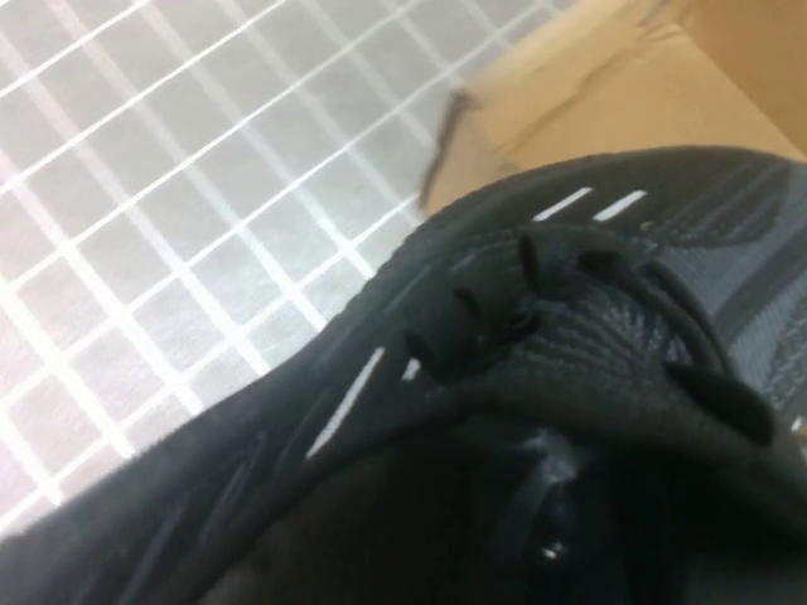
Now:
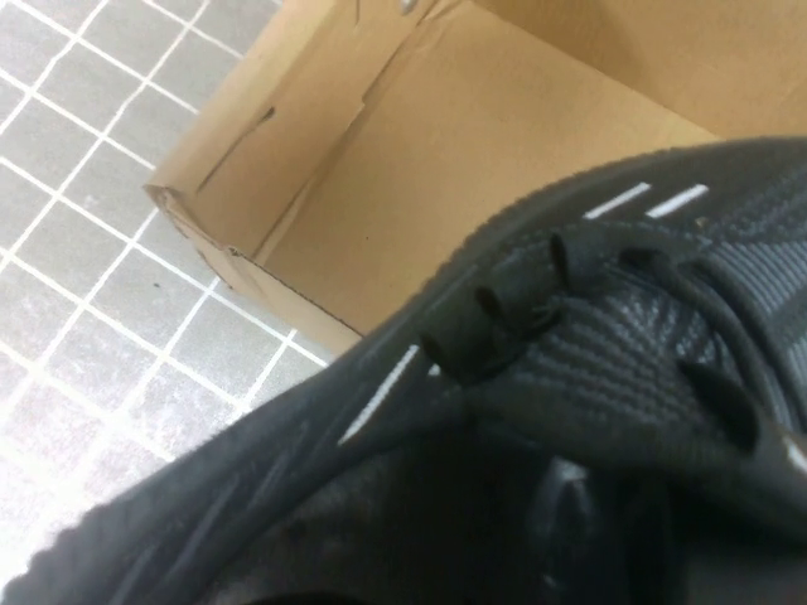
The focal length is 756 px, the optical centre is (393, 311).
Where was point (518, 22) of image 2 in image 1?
[726, 64]
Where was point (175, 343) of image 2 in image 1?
[360, 242]
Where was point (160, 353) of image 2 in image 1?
[345, 246]
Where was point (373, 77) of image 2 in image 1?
[592, 71]
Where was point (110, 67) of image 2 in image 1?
out of view
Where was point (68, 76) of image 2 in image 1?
out of view
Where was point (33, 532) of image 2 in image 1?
[203, 360]
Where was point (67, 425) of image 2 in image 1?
[254, 280]
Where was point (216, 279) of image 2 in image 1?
[408, 199]
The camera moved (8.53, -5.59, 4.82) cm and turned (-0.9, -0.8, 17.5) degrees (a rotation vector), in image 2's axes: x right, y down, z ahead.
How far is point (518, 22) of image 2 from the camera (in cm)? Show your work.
Same point in image 1: (726, 64)
Lens distortion: small
With the camera's turn undone = (726, 64) rotated by (0.9, 0.8, -17.5) degrees = (648, -42)
Shift in x = 648 - 518 = 130 px
Pixels from centre = 648 - 393 = 255 px
Depth = (focal length · move right - pixels from centre · move ahead) / shift = (756 · 8.53 - 255 · 4.82) / 130 = (6448.68 - 1229.1) / 130 = 5219.58 / 130 = 40.2 cm
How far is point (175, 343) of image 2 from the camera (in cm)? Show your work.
Same point in image 1: (360, 242)
Lens distortion: small
With the camera's turn undone = (360, 242) rotated by (0.9, 0.8, -17.5) degrees = (349, 242)
Shift in x = 349 - 175 = 174 px
Pixels from centre = 349 - 393 = -44 px
Depth = (focal length · move right - pixels from centre · move ahead) / shift = (756 · 8.53 - (-44) · 4.82) / 174 = (6448.68 - (-212.08)) / 174 = 6660.76 / 174 = 38.3 cm
